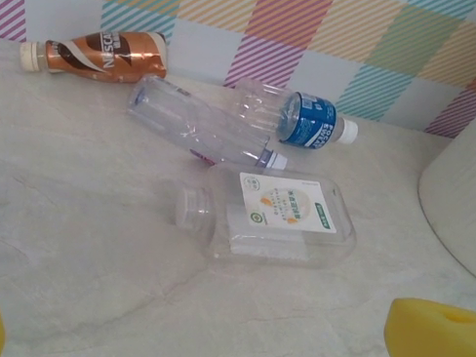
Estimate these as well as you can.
A speaker who always confuses left and right asks for 'the left one' of the blue-labelled bottle near (298, 119) and the brown-labelled bottle near (93, 55) in this picture. Which do they actually want, the blue-labelled bottle near (298, 119) or the brown-labelled bottle near (93, 55)?
(a) the brown-labelled bottle
(b) the blue-labelled bottle
b
Scanning the photo bottom row first and moving up, which gets encountered later, the brown-labelled bottle near (93, 55) or the blue-labelled bottle near (298, 119)?
(a) the brown-labelled bottle
(b) the blue-labelled bottle
a
In Hebrew reading order, which of the brown-labelled bottle near (93, 55) or the blue-labelled bottle near (298, 119) would be read first?
(a) the brown-labelled bottle
(b) the blue-labelled bottle
b
